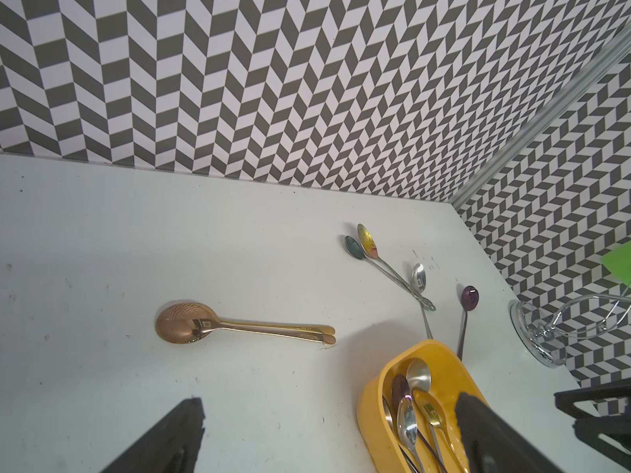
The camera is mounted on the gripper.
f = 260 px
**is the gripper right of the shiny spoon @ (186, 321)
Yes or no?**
Yes

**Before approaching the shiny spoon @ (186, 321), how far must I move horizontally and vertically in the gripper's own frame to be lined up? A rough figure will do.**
Left: 14 cm, down: 11 cm

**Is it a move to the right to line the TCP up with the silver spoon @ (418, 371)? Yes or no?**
Yes

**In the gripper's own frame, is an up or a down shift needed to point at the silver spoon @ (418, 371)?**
Down

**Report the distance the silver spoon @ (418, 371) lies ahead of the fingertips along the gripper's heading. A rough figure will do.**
19 cm

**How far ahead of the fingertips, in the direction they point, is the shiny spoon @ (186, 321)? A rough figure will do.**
16 cm

